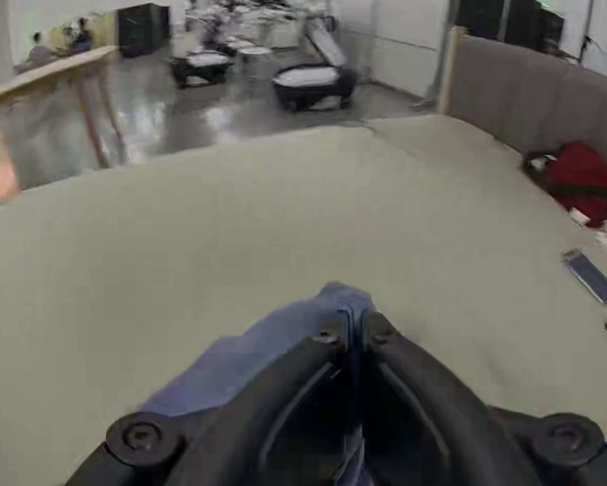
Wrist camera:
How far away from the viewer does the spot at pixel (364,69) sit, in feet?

9.9 feet

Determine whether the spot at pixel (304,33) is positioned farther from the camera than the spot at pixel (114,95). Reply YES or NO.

NO

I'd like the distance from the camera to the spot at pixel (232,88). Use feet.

9.9 feet

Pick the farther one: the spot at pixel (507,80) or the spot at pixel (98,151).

The spot at pixel (98,151)

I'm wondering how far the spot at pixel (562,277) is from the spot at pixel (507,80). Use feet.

2.2 feet

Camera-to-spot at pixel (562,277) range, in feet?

1.4 feet

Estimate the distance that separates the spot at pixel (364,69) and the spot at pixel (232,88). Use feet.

5.1 feet

